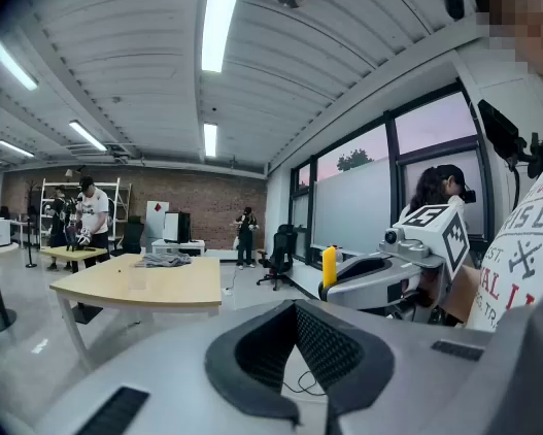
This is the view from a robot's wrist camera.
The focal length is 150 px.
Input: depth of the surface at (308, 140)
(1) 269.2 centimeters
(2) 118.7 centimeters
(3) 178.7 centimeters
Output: 1
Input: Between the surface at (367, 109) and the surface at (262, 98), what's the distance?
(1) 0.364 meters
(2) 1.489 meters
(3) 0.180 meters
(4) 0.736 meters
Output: 2
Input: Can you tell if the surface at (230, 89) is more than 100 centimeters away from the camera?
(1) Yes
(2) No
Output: 1
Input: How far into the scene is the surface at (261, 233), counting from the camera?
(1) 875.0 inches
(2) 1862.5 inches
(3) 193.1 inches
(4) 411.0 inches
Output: 3
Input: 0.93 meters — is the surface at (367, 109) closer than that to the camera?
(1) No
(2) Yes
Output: 1
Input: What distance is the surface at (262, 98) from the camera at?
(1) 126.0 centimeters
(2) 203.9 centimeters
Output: 2
